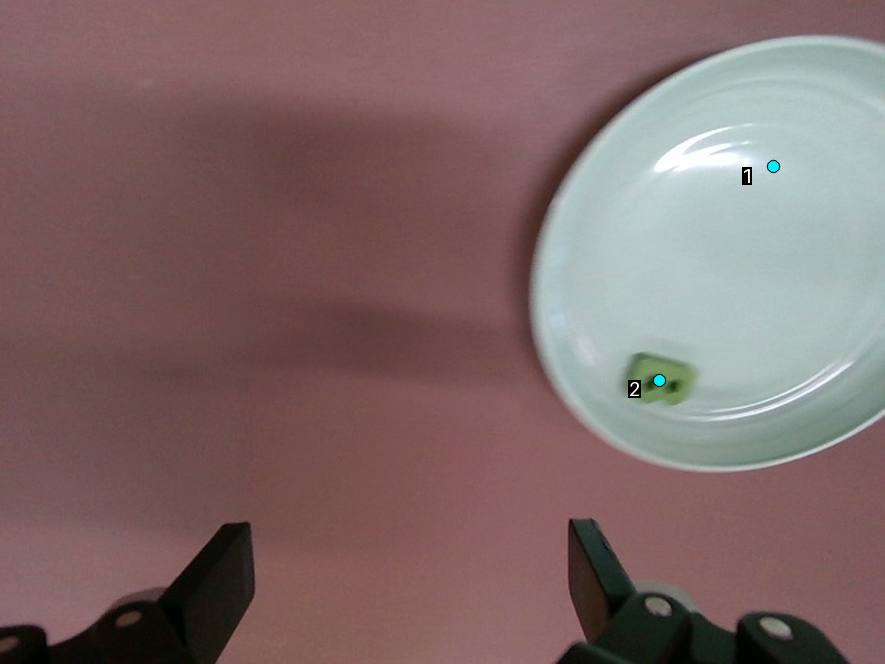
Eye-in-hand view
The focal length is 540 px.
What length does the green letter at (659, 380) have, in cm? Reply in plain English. Probably 3.5 centimetres.
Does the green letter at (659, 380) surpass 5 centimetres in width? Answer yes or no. no
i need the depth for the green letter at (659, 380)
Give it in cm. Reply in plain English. I'd estimate 27.0 centimetres.
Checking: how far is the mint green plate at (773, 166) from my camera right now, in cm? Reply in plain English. 23.6 centimetres from the camera.
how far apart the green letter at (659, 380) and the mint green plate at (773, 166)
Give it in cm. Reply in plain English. 11.1 centimetres
